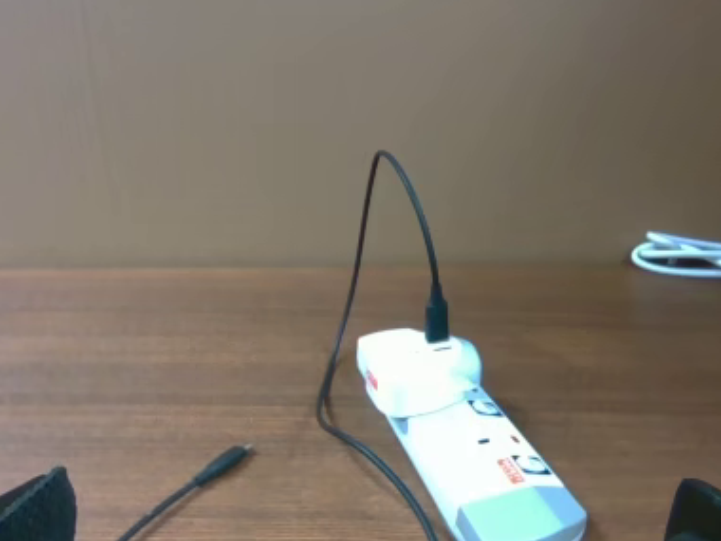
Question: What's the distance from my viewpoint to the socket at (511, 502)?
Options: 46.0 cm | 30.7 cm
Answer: 30.7 cm

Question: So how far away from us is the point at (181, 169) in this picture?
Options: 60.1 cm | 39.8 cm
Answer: 60.1 cm

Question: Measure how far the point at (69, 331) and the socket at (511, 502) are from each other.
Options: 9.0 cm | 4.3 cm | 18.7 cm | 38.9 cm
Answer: 38.9 cm

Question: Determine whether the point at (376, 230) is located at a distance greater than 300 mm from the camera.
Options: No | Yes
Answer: Yes

